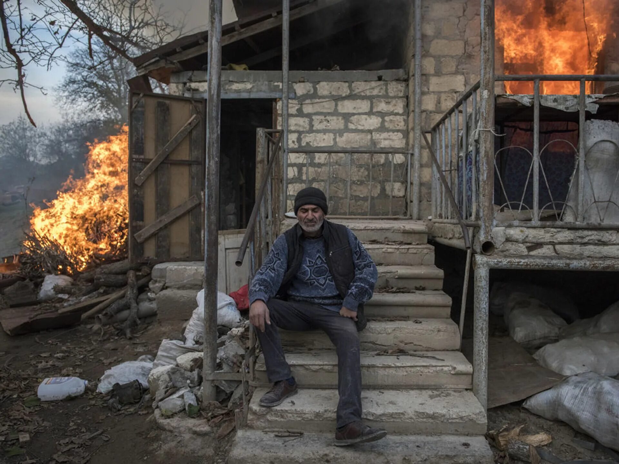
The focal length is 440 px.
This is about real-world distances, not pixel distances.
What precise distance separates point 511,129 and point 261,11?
5043 mm

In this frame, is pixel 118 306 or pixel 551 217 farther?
pixel 118 306

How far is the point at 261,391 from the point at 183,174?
15.1 ft

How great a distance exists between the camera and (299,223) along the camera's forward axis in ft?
12.3

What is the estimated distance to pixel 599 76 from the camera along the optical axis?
3539 millimetres

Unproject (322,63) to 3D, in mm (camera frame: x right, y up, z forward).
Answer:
(272, 3507, 9156)

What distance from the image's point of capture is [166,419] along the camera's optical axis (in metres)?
3.80

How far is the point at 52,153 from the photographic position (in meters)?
26.0

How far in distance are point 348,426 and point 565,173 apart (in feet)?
19.6

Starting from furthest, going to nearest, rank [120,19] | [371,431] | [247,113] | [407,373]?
[247,113], [120,19], [407,373], [371,431]

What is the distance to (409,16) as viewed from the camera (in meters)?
6.99

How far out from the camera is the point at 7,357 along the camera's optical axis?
563 cm

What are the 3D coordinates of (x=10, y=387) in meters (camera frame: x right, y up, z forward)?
(-3.20, -1.66, 4.71)

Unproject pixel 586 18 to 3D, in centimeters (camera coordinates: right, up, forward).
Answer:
(452, 348, 719)

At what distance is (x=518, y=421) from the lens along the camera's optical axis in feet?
11.8

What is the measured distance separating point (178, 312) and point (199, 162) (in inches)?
96.0

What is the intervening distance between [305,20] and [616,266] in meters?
6.40

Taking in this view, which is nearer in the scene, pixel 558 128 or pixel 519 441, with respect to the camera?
pixel 519 441

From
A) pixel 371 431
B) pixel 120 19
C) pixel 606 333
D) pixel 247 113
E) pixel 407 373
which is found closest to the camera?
pixel 371 431

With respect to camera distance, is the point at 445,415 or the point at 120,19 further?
the point at 120,19

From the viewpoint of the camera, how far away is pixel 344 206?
23.6ft

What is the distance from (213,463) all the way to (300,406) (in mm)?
769

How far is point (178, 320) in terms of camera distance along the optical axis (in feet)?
22.2
